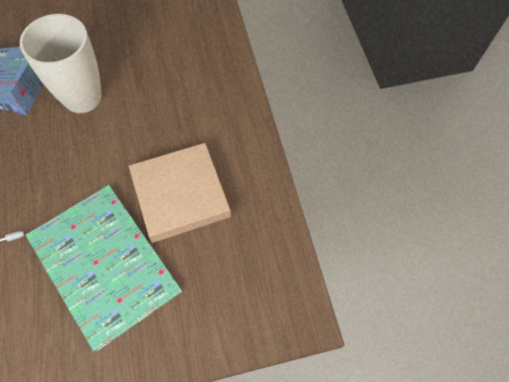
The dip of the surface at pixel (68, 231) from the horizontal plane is 0°.
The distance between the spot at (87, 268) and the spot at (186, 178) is 7 inches.
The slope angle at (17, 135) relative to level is 0°.
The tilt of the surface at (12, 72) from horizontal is 21°.
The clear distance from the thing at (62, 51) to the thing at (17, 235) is 8 inches.
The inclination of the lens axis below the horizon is 65°.
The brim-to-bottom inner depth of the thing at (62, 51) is 5 inches.
